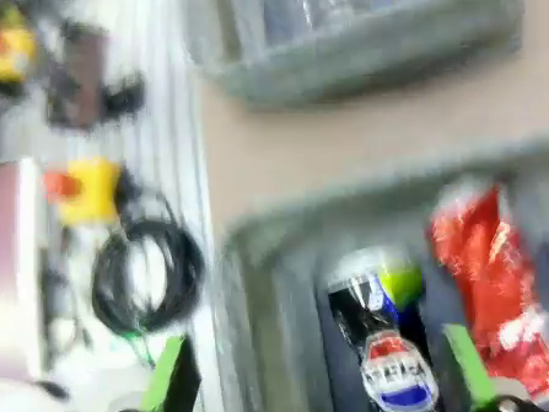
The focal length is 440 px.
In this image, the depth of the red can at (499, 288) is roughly 19.3 centimetres.
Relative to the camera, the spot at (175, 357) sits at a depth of 12.6 centimetres.
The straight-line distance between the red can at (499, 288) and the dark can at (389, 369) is 7.3 centimetres.
